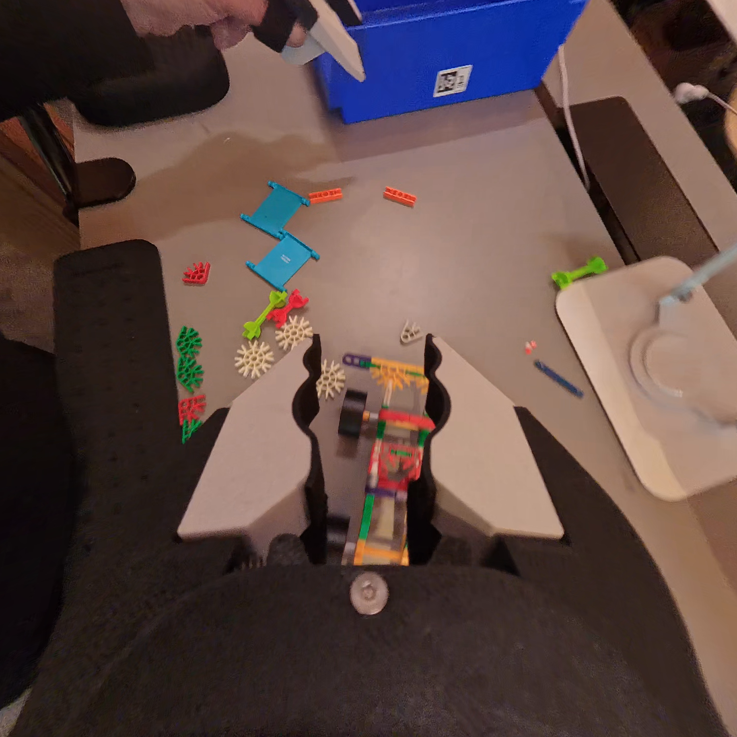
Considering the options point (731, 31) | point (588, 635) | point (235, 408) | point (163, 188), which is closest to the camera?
point (588, 635)

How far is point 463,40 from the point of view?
1.132 feet

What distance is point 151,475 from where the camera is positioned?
0.281 metres

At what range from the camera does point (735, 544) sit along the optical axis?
0.950 ft

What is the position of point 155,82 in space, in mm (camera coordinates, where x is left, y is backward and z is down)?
(244, -376, -328)

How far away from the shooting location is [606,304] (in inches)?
13.59

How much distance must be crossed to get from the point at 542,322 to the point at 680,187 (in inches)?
10.44

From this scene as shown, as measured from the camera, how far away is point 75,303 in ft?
1.051

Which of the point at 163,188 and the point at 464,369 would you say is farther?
the point at 163,188

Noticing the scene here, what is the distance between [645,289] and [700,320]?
0.206ft

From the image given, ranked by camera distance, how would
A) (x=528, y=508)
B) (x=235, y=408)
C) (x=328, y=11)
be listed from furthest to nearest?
(x=328, y=11)
(x=235, y=408)
(x=528, y=508)

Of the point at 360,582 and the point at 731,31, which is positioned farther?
the point at 731,31

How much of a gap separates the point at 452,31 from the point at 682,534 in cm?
53.9

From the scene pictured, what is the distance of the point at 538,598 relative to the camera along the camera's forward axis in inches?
1.91

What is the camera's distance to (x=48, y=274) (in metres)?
1.422

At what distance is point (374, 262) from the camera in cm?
36.0

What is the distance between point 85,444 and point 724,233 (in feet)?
2.320

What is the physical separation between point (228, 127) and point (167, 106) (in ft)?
0.233

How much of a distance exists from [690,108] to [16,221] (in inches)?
106.59

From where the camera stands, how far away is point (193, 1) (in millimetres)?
246

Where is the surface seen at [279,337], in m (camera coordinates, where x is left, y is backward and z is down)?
(0.090, -0.330, -0.031)

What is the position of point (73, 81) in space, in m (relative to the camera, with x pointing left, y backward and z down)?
(0.242, -0.271, -0.236)

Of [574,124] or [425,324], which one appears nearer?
[425,324]
